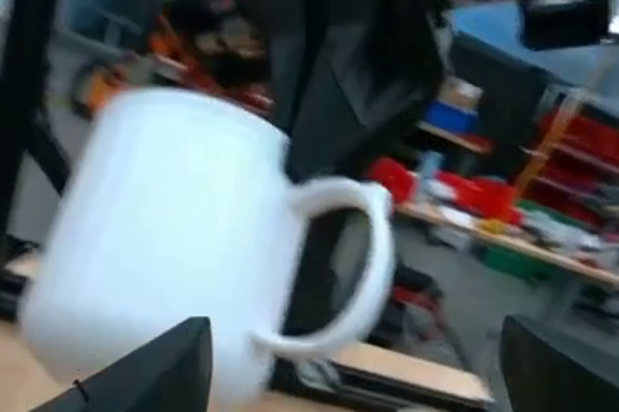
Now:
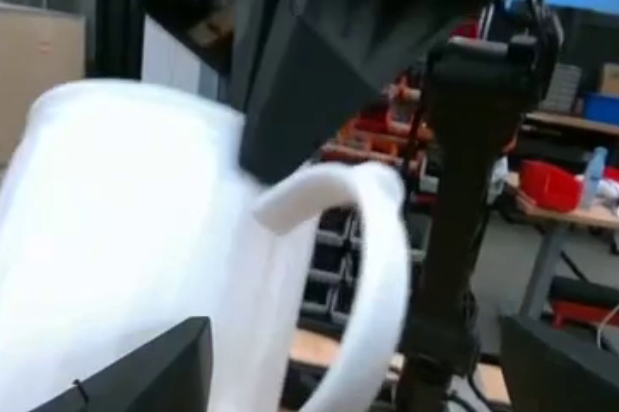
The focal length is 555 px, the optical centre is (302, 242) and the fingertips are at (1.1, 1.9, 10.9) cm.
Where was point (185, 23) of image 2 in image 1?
[192, 30]
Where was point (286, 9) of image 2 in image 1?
[326, 70]
